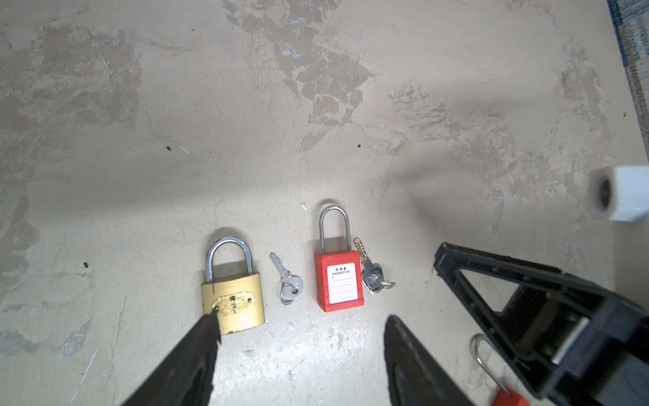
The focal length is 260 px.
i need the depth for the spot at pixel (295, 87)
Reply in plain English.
That's 0.252 meters.

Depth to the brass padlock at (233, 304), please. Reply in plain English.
About 0.208 meters.

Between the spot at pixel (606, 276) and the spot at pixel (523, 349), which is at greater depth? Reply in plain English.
The more distant is the spot at pixel (606, 276).

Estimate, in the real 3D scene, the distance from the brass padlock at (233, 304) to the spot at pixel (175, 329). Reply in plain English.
Roughly 0.053 meters in a straight line.

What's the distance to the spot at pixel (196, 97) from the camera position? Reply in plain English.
I'd estimate 0.221 meters.

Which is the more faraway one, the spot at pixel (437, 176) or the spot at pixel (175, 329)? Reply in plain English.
My answer is the spot at pixel (437, 176).

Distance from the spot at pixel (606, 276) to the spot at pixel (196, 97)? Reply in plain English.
Somewhere around 0.542 meters.

